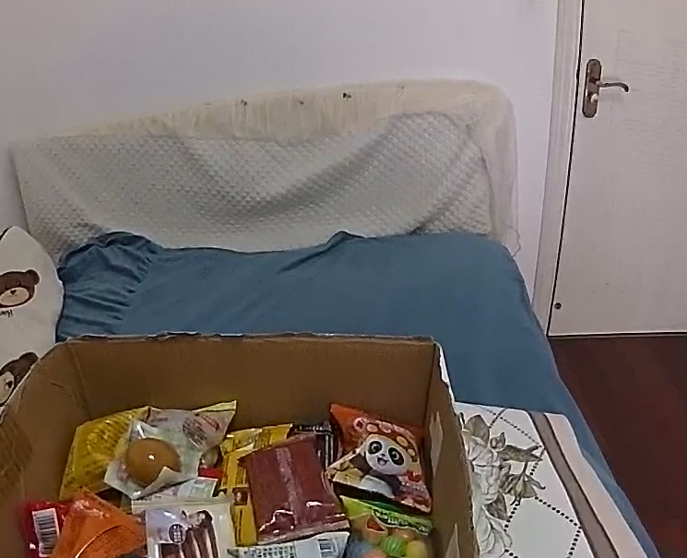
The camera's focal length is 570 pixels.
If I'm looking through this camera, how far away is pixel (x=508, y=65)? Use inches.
55.1 inches
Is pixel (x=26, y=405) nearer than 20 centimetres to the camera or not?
no
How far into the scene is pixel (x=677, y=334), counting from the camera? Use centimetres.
179.1 centimetres
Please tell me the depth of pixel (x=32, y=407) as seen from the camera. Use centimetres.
38.4 centimetres
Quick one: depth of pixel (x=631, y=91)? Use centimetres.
140.2 centimetres
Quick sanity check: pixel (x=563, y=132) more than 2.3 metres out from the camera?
no
